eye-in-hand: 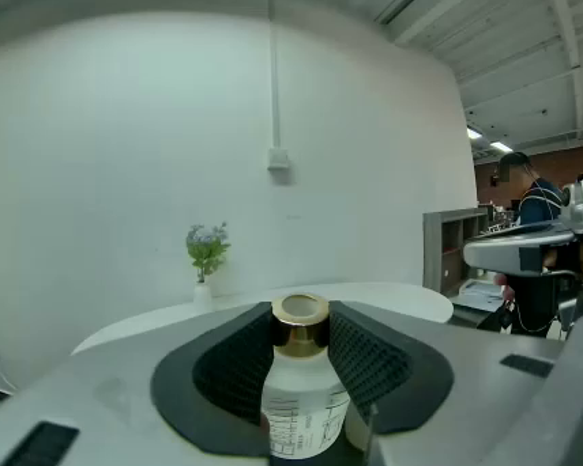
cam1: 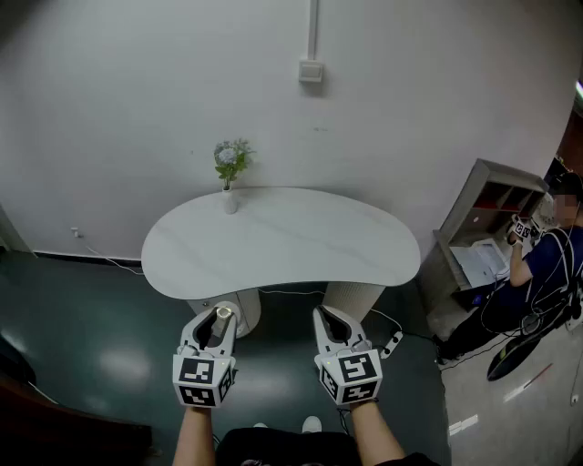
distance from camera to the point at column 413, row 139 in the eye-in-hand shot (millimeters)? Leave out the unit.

1117

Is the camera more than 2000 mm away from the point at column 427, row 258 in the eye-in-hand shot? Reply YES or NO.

NO.

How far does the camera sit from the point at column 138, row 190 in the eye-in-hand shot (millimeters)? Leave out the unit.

686

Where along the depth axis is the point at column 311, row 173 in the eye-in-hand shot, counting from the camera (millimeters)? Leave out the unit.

911

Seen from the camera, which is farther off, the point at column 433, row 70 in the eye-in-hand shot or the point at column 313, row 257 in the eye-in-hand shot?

point at column 433, row 70 in the eye-in-hand shot

